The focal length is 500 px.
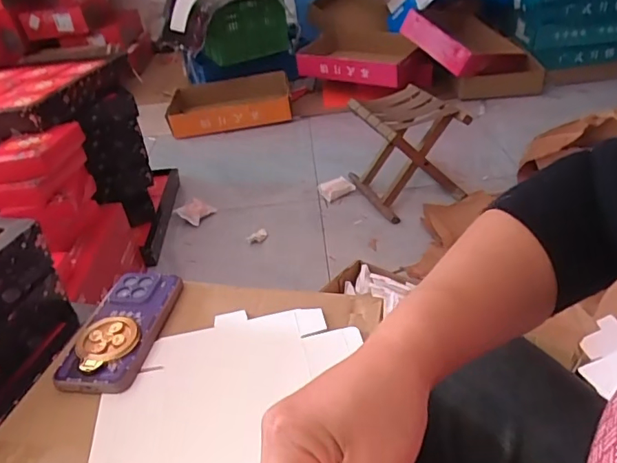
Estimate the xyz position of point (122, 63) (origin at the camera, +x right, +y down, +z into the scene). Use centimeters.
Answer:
(-51.2, -46.1, 137.0)

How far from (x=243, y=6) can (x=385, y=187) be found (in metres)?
1.066

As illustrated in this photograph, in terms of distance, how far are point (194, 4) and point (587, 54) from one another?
5.360ft

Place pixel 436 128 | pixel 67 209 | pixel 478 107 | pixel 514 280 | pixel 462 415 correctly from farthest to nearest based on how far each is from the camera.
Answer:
pixel 478 107, pixel 436 128, pixel 67 209, pixel 462 415, pixel 514 280

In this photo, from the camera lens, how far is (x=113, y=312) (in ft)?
1.678

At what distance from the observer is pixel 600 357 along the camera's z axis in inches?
30.99

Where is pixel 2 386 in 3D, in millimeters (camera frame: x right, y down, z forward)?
(-284, 144, 462)

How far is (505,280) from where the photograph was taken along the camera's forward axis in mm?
288

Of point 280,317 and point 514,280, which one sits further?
point 280,317

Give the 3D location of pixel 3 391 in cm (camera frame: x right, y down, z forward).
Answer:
(-28.2, 14.8, 46.2)

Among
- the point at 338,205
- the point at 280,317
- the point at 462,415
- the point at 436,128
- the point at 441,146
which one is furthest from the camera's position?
the point at 441,146

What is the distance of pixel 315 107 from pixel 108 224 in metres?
1.127

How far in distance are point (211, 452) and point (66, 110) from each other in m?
0.962

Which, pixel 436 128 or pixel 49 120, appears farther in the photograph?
pixel 436 128

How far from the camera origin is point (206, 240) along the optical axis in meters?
1.363

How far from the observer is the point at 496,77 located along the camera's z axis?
191.6 centimetres

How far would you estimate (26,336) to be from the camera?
19.21 inches

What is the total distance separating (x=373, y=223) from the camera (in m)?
1.374

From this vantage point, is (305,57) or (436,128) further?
(305,57)

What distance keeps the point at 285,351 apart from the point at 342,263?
0.825 metres

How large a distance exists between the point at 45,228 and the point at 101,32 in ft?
5.848

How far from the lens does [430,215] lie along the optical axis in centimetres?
135.2

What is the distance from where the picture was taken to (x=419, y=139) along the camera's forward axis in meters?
1.324
